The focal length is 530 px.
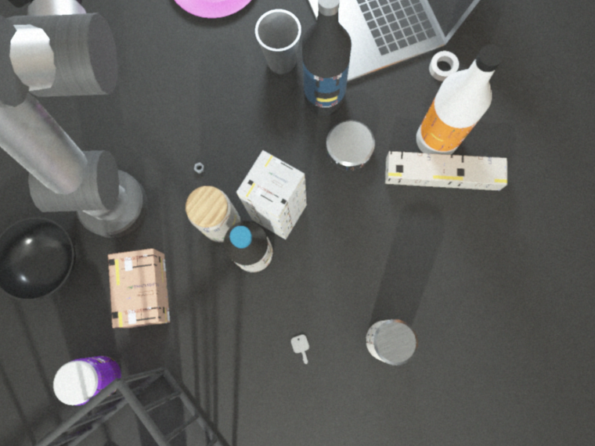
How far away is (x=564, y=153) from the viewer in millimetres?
955

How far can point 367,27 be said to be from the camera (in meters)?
1.002

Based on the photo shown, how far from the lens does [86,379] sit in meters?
0.796

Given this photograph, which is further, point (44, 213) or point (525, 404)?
point (44, 213)

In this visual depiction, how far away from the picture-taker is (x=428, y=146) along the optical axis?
926 millimetres

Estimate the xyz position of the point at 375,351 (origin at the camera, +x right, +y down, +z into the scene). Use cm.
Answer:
(11.6, 19.1, 78.8)

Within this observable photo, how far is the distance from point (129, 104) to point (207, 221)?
1.128 feet

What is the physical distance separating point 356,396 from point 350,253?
0.241 m

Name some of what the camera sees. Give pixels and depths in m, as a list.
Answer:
- box (445, 170): 0.916 m
- bottle (326, 57): 0.786 m
- cup (279, 37): 0.977 m
- can (392, 341): 0.781 m

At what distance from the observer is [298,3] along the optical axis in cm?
103.0

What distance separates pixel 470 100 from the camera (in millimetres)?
750

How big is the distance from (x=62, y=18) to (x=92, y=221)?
1.344 feet

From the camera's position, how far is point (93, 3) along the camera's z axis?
104.4cm

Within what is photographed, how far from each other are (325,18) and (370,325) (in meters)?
0.497

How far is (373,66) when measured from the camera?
986 mm

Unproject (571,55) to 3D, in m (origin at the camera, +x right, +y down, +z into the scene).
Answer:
(0.512, -0.312, 0.992)

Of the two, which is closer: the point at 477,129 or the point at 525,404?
the point at 525,404

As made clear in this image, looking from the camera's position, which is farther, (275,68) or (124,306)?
(275,68)
